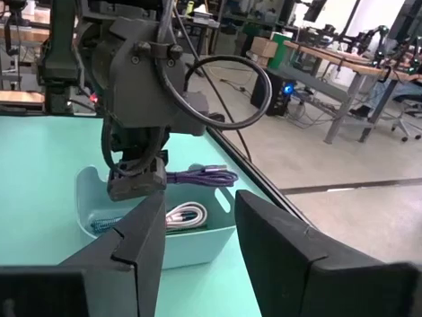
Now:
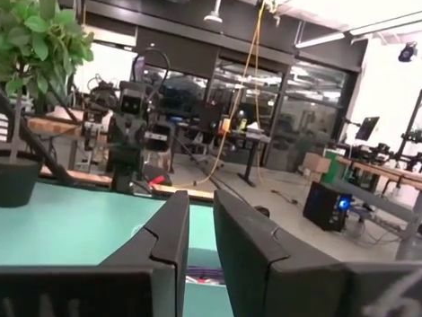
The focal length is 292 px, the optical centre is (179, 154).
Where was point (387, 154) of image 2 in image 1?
[332, 36]
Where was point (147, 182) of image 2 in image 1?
[88, 97]
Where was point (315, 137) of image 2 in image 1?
[263, 19]
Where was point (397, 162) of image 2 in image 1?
[339, 44]
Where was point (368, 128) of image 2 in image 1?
[317, 8]
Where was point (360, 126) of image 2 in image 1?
[309, 5]
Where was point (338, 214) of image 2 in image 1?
[283, 99]
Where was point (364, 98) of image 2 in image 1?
out of view
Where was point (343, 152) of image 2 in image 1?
[290, 35]
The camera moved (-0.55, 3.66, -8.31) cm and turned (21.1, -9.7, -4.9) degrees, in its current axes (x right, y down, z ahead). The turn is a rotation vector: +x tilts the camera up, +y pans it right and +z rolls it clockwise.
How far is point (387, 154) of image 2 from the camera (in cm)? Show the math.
Same point in image 1: (332, 36)
Lens distortion: small
Corrected for the turn = (332, 36) rotated by (-21.1, 9.7, 4.9) degrees = (393, 159)
Parallax in x = 393 − 387 = 6 px, too small to triangulate
Depth by eye ≈ 321.0 cm
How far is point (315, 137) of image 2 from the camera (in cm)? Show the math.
Same point in image 1: (263, 19)
Lens distortion: small
Corrected for the turn = (263, 19) rotated by (-21.1, 9.7, 4.9) degrees = (316, 140)
Parallax in y = 140 − 137 = 3 px, too small to triangulate
Depth by eye ≈ 514.5 cm
